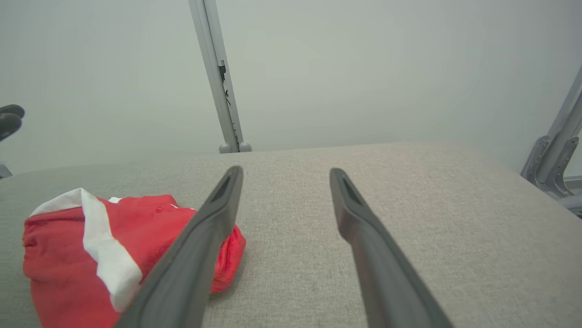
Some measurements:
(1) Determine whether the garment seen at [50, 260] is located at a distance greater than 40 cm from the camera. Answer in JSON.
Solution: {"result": false}
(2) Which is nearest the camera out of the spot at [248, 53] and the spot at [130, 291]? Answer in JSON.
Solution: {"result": "spot at [130, 291]"}
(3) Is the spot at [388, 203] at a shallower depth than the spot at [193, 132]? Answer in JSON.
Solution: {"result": true}
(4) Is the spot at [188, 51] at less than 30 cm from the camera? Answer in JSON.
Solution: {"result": false}
